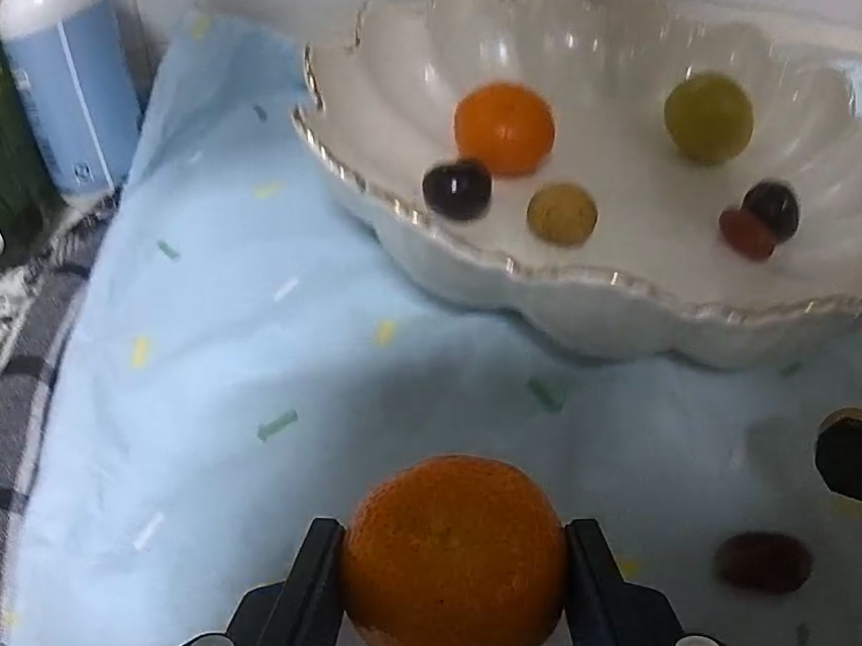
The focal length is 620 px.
Is the green fruit at (707, 117)'s center x pixel coordinate greater than the yellow-brown fruit at (561, 211)'s?
=> Yes.
Going sideways from the right border of the picture to the yellow-brown fruit at (561, 211), would the path cross the red fruit at (744, 234)'s horizontal position?
=> Yes.
Suppose a robot labels objects in order along a horizontal pass, and the white-blue pump bottle at (63, 41) gets an earlier label than the green fruit at (707, 117). Did it start at the left or right?
=> Left.
If you cropped rows off the top of the photo one at a time, which of the white-blue pump bottle at (63, 41) or the red fruit at (744, 234) would disappear first?
=> The white-blue pump bottle.
For a person standing where the camera is and facing the same way, which hand, left or right, is nearer to the white-blue pump bottle at (63, 41)?
=> Left.
